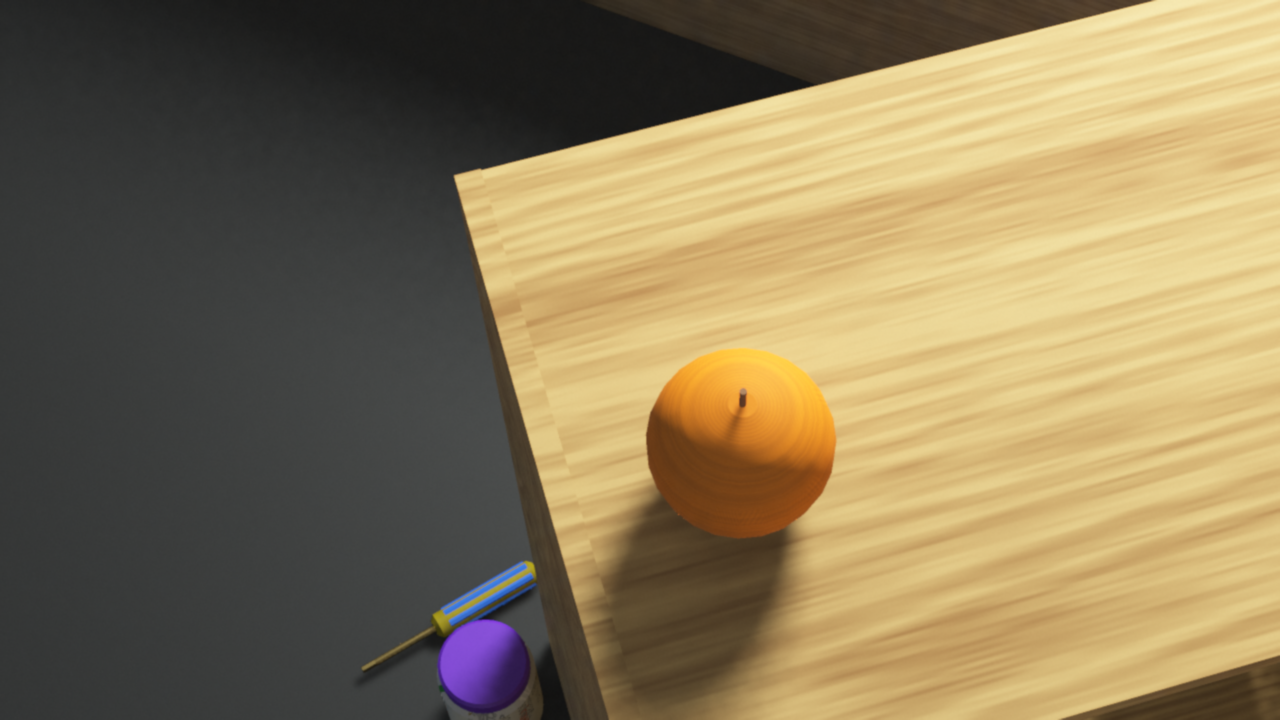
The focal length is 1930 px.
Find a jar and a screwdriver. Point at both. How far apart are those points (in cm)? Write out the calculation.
Jar: pixel (488, 674), depth ≈ 118.5 cm
Screwdriver: pixel (470, 607), depth ≈ 128.7 cm
Difference in the image plane ≈ 3.4 cm
Depth difference = 128.7 - 118.5 = 10.2 cm
Straight-line distance = √(difference in the image plane² + depth difference²) = √(3.4² + 10.2²) = 10.8 cm
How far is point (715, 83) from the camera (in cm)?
149.6
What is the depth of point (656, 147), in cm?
78.7
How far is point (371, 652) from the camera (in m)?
1.292
